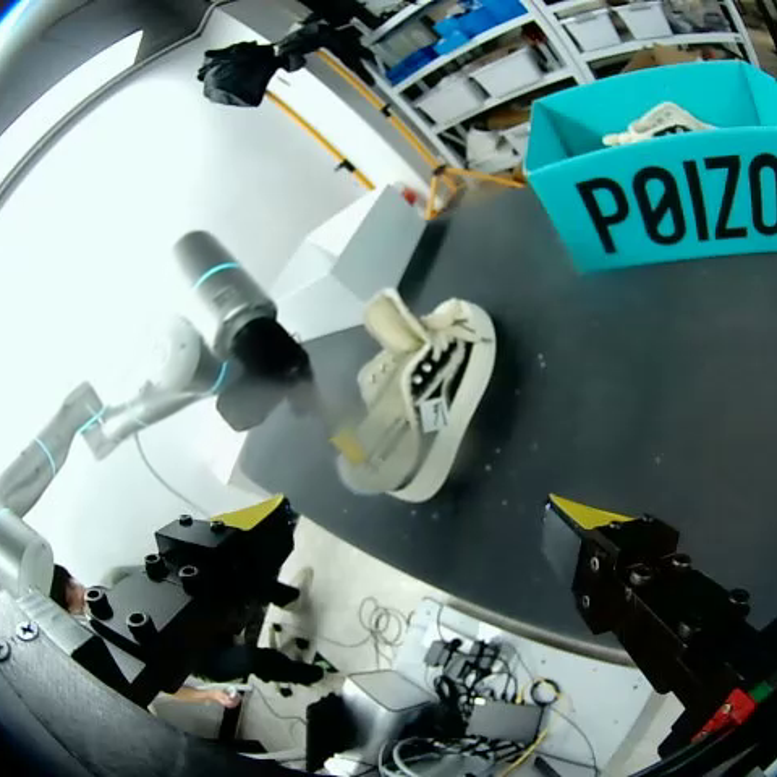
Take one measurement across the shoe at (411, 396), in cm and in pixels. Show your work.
Real span ≈ 13.4 cm
Edges: (358, 383), (473, 412)
Apparent span = √((473 - 358)² + (412 - 383)²) = 119 px
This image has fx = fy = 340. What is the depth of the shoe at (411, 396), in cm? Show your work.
Depth = focal length × real span / apparent span = 340 × 13.4 / 119 = 38.3 cm
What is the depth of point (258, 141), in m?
1.523
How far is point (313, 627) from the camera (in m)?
1.289
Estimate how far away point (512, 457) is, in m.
0.333
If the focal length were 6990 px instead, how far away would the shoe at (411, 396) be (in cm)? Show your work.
Depth = focal length × real span / apparent span = 6990 × 13.4 / 119 = 787.1 cm
